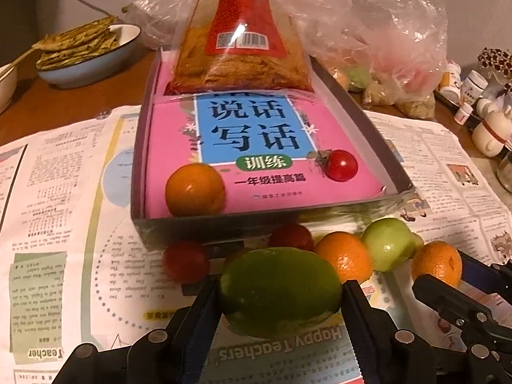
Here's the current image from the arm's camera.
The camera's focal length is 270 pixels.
how wide the large green fruit at [276, 293] is? Roughly 5.1 cm.
Can you tell how far the red cherry tomato at [185, 262] is from the camera? It's 15.4 cm away.
Find the distance between the large green fruit at [276, 293] and the camera. Estimated at 10.0 cm.
